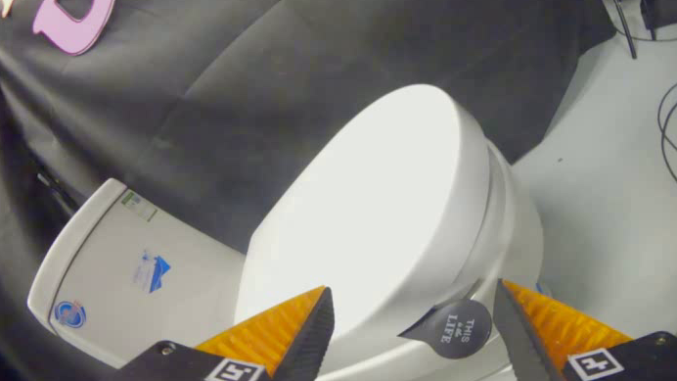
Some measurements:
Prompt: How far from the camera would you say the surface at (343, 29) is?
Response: Looks like 54.2 centimeters.

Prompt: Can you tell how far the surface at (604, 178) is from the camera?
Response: The surface at (604, 178) sits about 45.5 centimeters away.

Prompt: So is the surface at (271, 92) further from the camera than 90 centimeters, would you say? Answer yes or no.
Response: No.

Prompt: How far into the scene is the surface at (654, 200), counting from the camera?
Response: Maybe 33.6 centimeters.

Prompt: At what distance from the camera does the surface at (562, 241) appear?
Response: The depth is 46.0 centimeters.

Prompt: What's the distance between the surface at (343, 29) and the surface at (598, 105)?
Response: roughly 63.0 centimeters

